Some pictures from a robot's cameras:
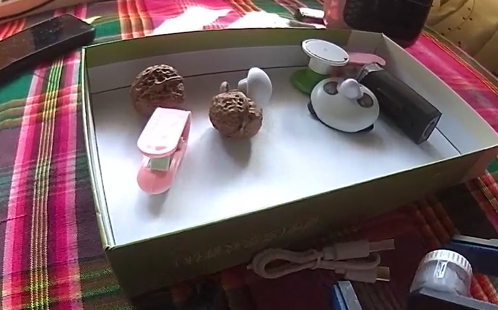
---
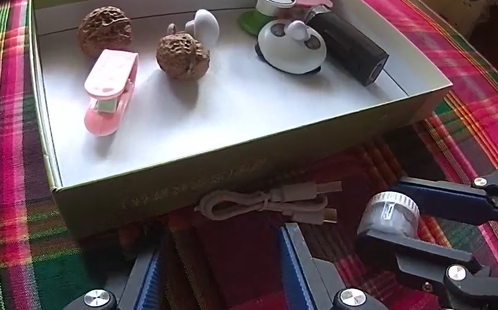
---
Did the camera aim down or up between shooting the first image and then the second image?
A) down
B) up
A)
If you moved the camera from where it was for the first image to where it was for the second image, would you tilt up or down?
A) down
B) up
A)
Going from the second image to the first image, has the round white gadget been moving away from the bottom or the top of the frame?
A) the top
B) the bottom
A)
